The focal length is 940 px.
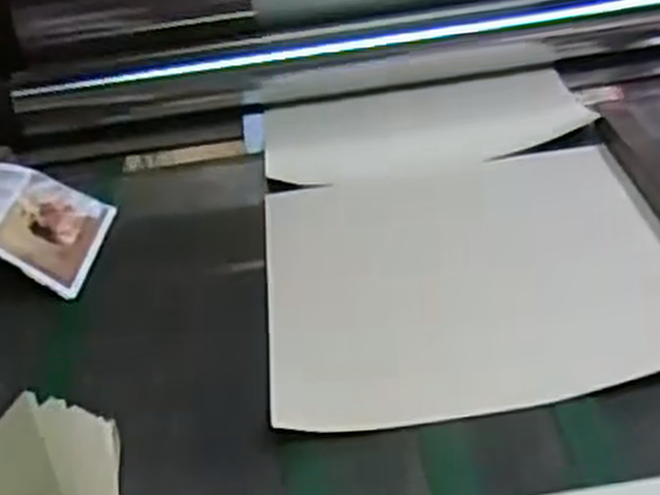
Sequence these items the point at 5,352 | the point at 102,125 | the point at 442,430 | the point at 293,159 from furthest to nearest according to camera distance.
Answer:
the point at 102,125 > the point at 293,159 > the point at 5,352 > the point at 442,430

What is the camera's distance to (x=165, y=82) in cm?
145.7

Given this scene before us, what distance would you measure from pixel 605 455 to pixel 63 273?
0.636 metres

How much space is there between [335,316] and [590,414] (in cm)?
29.0

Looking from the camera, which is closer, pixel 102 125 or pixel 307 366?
pixel 307 366

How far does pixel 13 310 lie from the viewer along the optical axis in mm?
1083

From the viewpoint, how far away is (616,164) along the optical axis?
113.7 centimetres

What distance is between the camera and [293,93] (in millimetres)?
1443

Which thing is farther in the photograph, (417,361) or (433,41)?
(433,41)

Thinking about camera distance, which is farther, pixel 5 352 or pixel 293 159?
pixel 293 159

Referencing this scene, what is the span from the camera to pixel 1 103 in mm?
1421

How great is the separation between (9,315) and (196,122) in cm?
48.7

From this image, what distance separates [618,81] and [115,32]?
774 millimetres

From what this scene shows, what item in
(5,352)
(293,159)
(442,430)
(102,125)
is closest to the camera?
(442,430)

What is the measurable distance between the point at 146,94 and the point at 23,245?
17.20 inches

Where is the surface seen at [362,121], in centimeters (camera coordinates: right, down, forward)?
(4.9, -19.0, 141.1)

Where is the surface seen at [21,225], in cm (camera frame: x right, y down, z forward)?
(-36.3, -2.7, 113.2)

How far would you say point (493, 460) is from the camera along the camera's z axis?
80.8cm

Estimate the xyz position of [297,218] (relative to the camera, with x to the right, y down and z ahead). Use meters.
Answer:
(-0.039, -0.036, 1.162)

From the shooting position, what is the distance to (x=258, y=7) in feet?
4.575

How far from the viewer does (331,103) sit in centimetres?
146.0

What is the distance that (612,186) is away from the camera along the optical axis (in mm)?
1108

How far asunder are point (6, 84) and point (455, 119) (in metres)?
0.667
